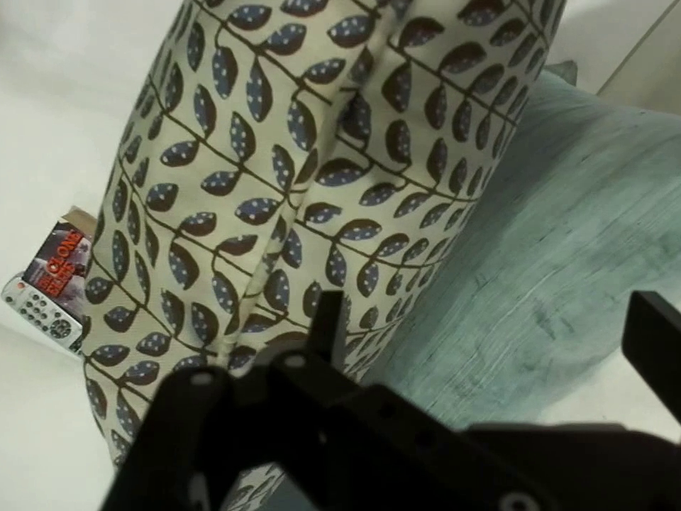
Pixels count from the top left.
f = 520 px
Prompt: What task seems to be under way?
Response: The robot seems to be handling or arranging pillows on a white surface.

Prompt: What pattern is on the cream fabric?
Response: It has brown vines with dark leaves, many filled with blue-grey and dotted with white.

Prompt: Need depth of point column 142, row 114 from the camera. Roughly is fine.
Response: I'd say 0.26 meters.

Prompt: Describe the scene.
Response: A cream pillow with a leafy pattern fills much of the view, with a blue-green cushion or fabric item beside it. A silver remote and a small dark box with red lettering lie at the left on a white surface. Black gripper parts show along the bottom and right.

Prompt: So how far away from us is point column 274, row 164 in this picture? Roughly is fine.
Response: 0.22 meters or so.

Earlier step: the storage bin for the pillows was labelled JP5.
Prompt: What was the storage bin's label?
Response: The storage bin was labelled JP5.

